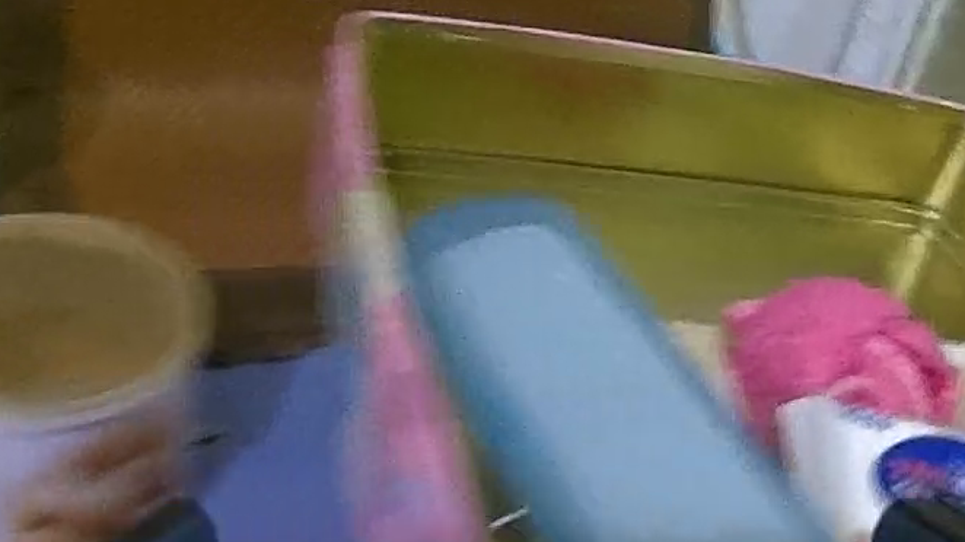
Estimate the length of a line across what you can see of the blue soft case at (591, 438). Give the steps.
True size: about 5.3 cm
Opposite edges: (504, 495), (699, 368)
Size in the image = sqrt((699 - 504)^2 + (495 - 368)^2) = 233 px
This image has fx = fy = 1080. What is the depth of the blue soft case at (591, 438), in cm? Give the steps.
Depth = focal length * true size / size in the image = 1080 * 5.3 / 233 = 24.6 cm
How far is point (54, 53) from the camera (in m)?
0.40
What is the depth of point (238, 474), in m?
0.27
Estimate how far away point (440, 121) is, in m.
0.42
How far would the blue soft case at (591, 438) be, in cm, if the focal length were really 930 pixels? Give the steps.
Depth = focal length * true size / size in the image = 930 * 5.3 / 233 = 21.2 cm
